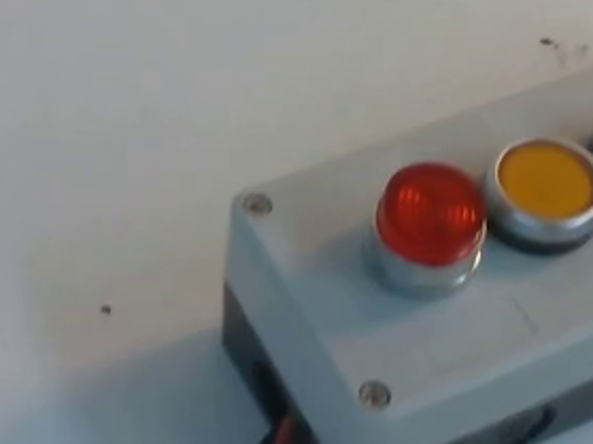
the surface at [583, 202] compared to the surface at [192, 20], nearer: The surface at [583, 202].
closest to lens, the surface at [120, 145] or the surface at [381, 345]: The surface at [381, 345].
the surface at [137, 26] depth estimate: 44.6 cm.
3D dist the surface at [120, 145] to the surface at [583, 202]: 16.6 cm.
the surface at [462, 319] distance from viewpoint: 30.0 cm.
sensor-to-surface at [519, 377] distance: 30.0 cm.
direct distance the surface at [519, 377]–the surface at [462, 319]: 1.9 cm.
